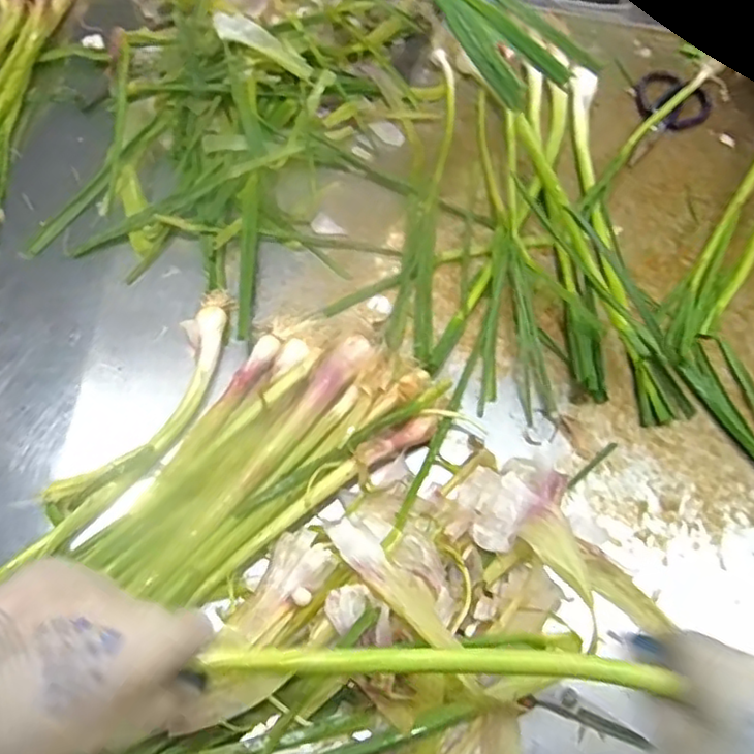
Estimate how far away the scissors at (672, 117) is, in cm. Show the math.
Edges: (702, 87), (629, 166)
Actual size parallel to the image plane ≈ 14.1 cm
Size in the image = √((702 − 629)² + (166 − 87)²) = 108 px
Focal length ≈ 680 px
Distance = focal length × actual size ÷ size in the image = 680 × 14.1 ÷ 108 = 88.8 cm
